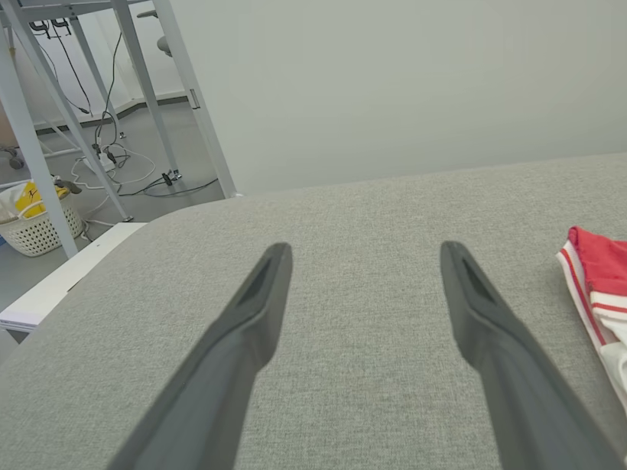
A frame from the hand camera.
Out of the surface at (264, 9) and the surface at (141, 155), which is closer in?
The surface at (264, 9).

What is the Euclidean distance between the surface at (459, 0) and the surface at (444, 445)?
~58.9 cm.

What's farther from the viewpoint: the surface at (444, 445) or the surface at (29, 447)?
The surface at (29, 447).

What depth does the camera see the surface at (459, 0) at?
~52.2 cm.

